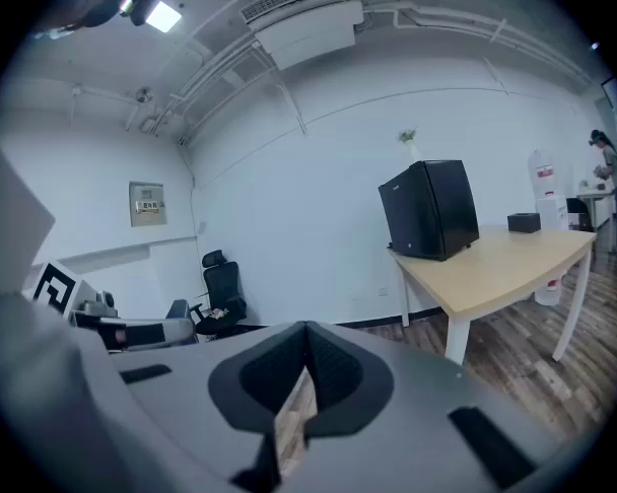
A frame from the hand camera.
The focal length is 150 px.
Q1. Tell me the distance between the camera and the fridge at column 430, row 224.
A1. roughly 63 cm

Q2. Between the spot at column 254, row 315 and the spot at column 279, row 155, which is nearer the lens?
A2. the spot at column 279, row 155

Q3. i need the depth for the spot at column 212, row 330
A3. roughly 130 cm

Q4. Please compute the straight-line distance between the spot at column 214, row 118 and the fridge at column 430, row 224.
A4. roughly 282 cm

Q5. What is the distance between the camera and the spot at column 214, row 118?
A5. roughly 162 cm

